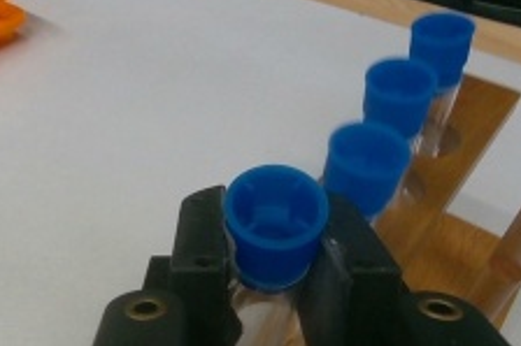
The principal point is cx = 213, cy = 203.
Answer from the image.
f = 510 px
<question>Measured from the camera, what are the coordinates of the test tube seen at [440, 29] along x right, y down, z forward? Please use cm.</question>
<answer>[6.2, -4.8, 13.7]</answer>
